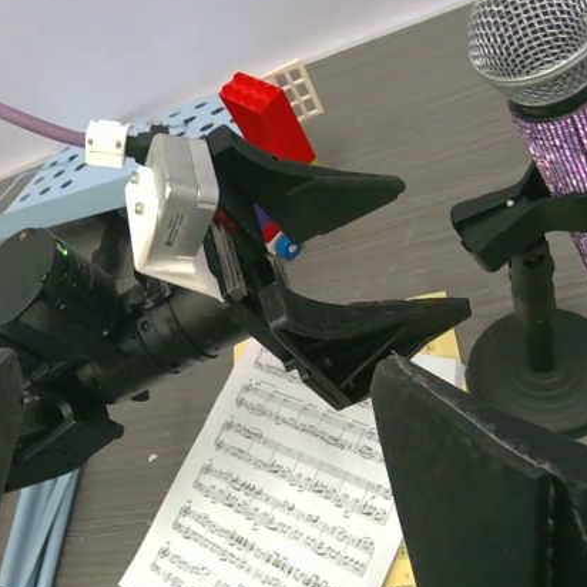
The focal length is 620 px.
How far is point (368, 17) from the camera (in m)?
0.782
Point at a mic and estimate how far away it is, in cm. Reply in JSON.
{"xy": [540, 14], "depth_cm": 22.5}
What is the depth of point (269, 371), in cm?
59.8
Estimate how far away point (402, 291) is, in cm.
57.7
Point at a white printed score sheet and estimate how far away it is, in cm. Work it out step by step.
Pixel: (271, 543)
Endpoints: (182, 466), (387, 573)
Size in the image = √((387 − 182)² + (573 − 466)²) = 231 px
True size ≈ 20.6 cm
Distance from the camera = focal length × true size / size in the image = 620 × 20.6 / 231 = 55.3 cm
